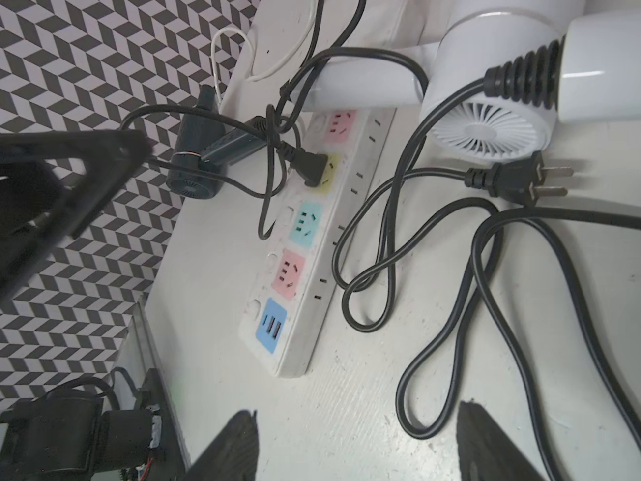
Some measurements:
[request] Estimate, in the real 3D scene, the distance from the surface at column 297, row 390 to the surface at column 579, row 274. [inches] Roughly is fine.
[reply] 8
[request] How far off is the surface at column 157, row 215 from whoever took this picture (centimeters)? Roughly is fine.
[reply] 63
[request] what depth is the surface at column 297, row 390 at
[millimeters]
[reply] 263
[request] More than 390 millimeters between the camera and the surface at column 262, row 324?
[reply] No
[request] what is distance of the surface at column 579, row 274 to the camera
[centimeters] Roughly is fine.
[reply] 15
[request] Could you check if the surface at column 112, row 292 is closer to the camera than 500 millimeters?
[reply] No
